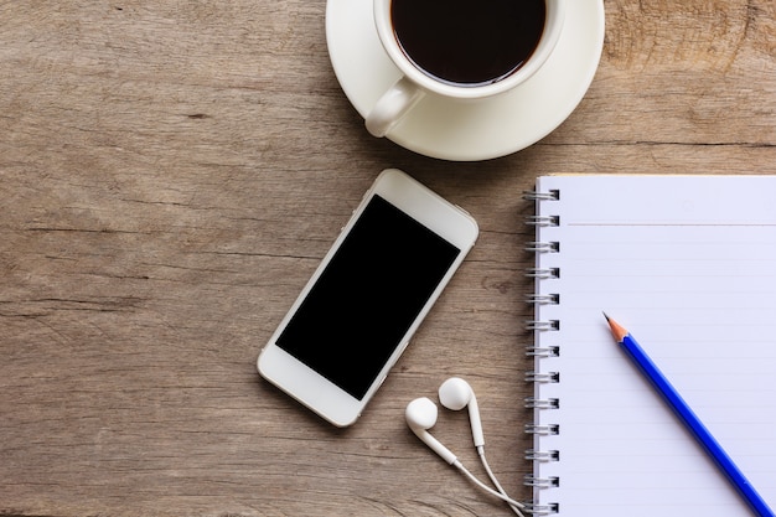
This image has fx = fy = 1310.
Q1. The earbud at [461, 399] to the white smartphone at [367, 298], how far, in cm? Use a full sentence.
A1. As the crow flies, the earbud at [461, 399] to the white smartphone at [367, 298] is 6.9 cm.

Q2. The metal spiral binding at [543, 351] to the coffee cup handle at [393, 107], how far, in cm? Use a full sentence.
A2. As the crow flies, the metal spiral binding at [543, 351] to the coffee cup handle at [393, 107] is 14.9 cm.

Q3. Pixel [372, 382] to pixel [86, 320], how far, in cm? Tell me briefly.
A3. As the crow flies, pixel [372, 382] to pixel [86, 320] is 14.9 cm.

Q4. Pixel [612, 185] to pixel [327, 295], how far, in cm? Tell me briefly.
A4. As the crow flies, pixel [612, 185] to pixel [327, 295] is 15.2 cm.

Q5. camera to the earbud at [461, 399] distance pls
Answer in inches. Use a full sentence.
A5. The z-distance from the camera to the earbud at [461, 399] is 25.6 in.

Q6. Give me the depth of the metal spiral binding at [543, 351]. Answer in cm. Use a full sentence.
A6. Looking through the camera, the metal spiral binding at [543, 351] is about 65.2 cm away.

